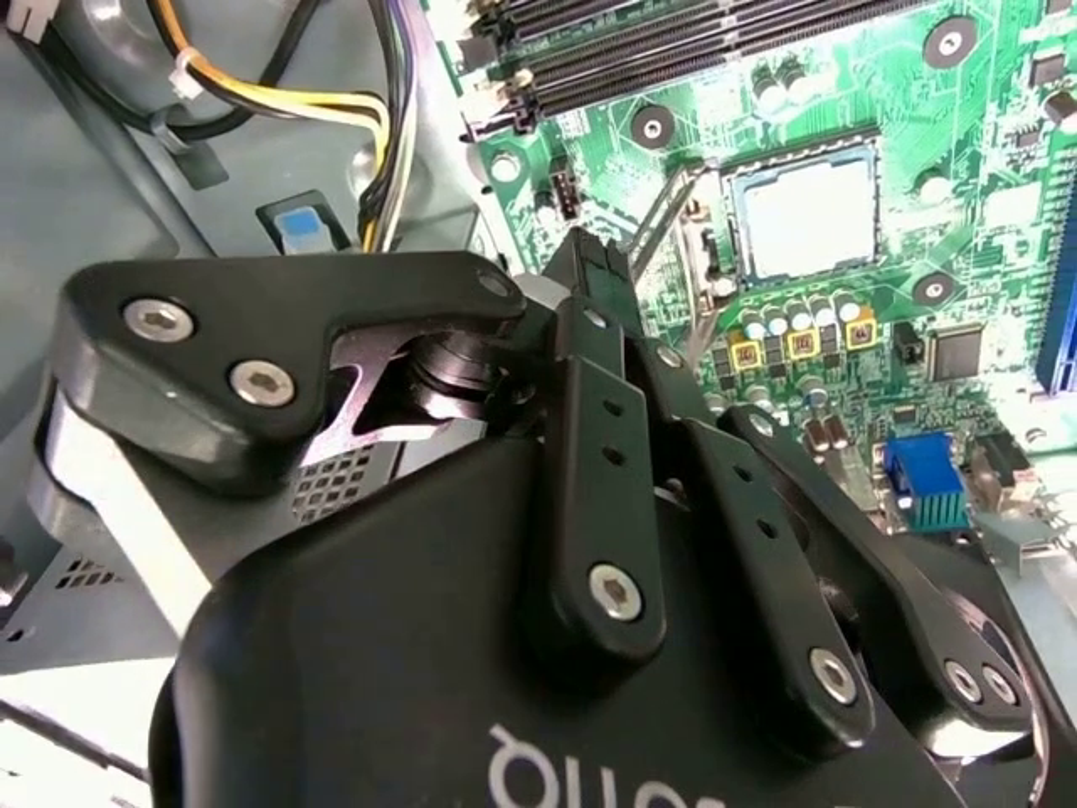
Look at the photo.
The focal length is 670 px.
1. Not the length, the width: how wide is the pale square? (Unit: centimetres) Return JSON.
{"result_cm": 3.9}
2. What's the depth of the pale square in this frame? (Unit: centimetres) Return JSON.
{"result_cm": 19.3}
